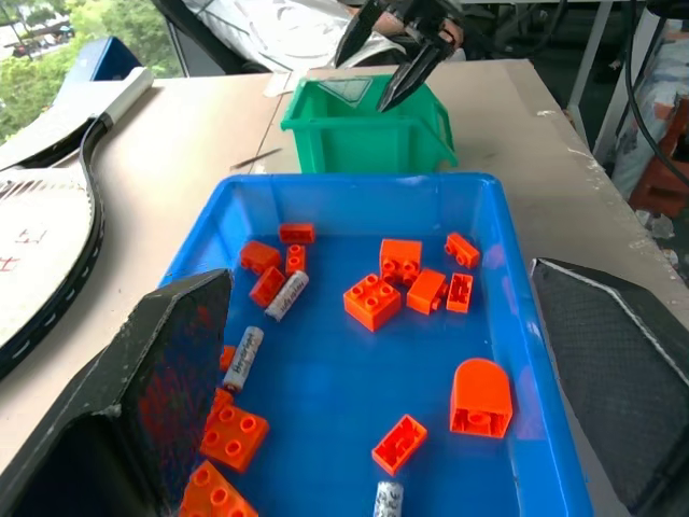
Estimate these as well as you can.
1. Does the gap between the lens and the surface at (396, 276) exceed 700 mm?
nope
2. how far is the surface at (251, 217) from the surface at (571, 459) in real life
approx. 293 mm
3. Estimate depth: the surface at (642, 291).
approx. 71 mm
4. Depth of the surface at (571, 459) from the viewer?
approx. 178 mm
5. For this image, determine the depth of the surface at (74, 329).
approx. 332 mm
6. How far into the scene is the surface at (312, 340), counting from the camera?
approx. 300 mm
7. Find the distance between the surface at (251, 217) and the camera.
approx. 376 mm
